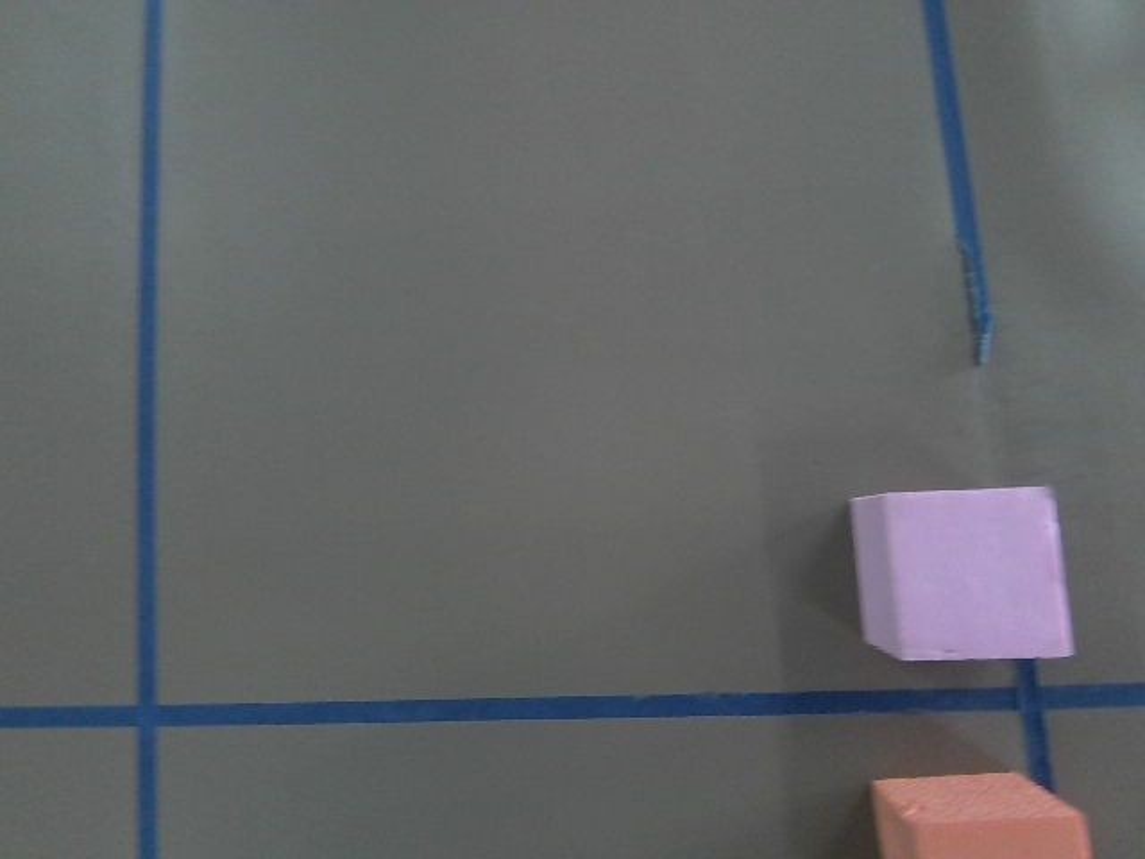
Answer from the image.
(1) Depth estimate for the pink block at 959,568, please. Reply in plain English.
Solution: In this image, the depth of the pink block at 959,568 is roughly 12.2 inches.
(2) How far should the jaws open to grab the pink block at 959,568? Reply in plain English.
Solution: The span of the pink block at 959,568 from edge to edge is 3.0 inches.
